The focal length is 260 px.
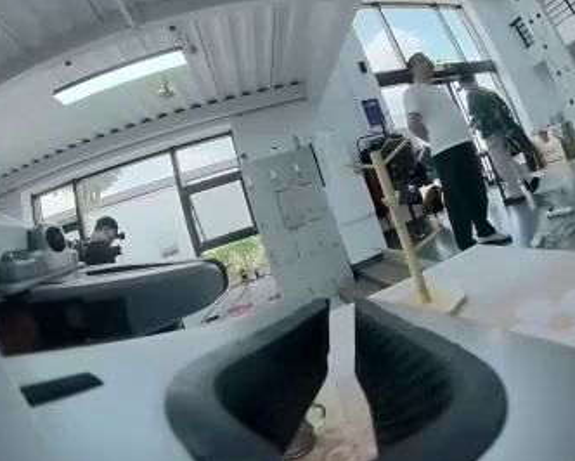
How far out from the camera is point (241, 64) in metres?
2.68

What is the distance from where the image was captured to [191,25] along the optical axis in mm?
1853

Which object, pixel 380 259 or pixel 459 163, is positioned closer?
pixel 459 163

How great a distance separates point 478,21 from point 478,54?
832 millimetres

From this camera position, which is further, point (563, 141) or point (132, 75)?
point (563, 141)

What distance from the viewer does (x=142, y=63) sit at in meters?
1.71

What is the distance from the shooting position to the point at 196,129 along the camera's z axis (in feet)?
11.46

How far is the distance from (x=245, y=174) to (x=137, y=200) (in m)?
1.83

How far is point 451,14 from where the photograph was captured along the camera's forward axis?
4.13m

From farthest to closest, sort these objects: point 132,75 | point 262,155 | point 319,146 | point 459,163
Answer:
point 262,155
point 319,146
point 132,75
point 459,163

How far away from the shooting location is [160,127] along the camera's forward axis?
333.4cm

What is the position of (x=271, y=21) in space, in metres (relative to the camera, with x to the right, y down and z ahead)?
(-0.241, -1.998, 2.062)

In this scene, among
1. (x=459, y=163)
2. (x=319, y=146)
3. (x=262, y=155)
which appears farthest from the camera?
(x=262, y=155)

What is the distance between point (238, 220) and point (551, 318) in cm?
374.3

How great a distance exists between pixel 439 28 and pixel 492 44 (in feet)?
4.45

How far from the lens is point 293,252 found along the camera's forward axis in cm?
313.3

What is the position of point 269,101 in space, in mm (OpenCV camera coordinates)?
(-308, -1817, 3455)

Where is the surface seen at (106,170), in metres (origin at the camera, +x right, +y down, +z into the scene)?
(-2.792, -0.786, 3.655)

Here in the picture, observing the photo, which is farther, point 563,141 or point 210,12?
point 563,141

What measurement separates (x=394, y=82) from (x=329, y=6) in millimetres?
2743

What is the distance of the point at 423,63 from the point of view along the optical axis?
153.1cm

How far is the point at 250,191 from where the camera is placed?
121.75 inches

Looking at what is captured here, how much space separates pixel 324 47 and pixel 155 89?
201.2 cm
